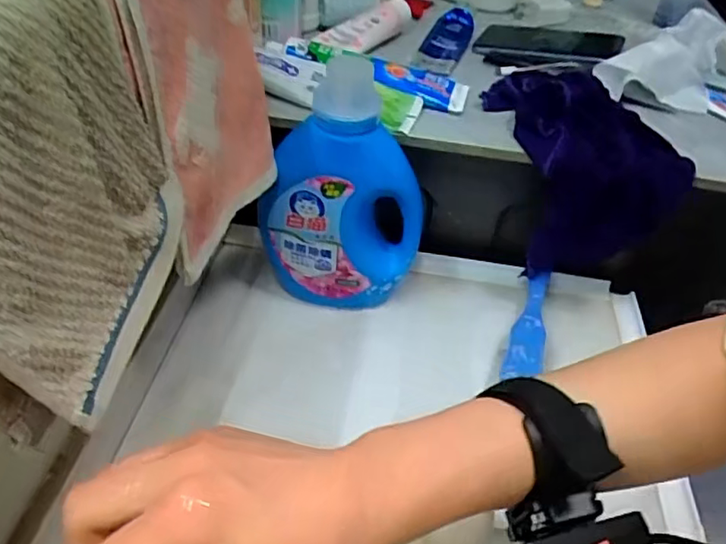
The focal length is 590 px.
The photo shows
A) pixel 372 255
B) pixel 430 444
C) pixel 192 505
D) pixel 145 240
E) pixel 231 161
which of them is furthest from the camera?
pixel 372 255

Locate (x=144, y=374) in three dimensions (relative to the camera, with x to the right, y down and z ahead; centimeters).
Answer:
(-19.7, 9.2, 53.7)

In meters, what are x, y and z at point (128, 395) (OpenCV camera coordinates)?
(-0.209, 0.110, 0.529)

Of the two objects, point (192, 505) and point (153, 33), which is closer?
point (192, 505)

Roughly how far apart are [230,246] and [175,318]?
0.135 meters

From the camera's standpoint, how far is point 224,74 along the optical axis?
0.418m

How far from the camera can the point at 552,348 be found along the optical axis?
607mm

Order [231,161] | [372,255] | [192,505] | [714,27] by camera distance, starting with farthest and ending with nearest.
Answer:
[714,27] > [372,255] > [231,161] > [192,505]

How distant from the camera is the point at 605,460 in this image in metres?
0.247

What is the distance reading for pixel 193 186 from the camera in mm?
395

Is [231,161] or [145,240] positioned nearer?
[145,240]

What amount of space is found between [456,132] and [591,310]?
24.6cm

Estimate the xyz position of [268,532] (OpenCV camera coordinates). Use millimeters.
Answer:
(-34, 94, 216)

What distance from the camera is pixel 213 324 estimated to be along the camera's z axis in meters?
0.583

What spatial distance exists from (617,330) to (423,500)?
44.1cm

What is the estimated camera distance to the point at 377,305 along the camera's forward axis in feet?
2.028

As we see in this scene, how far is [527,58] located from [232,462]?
581mm

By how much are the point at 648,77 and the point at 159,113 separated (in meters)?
0.529

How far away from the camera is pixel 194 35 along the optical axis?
14.22 inches

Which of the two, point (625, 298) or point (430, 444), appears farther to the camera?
point (625, 298)

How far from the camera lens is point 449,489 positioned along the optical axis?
245mm

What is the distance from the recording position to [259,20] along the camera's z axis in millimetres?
590

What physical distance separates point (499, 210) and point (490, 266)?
2.69 inches
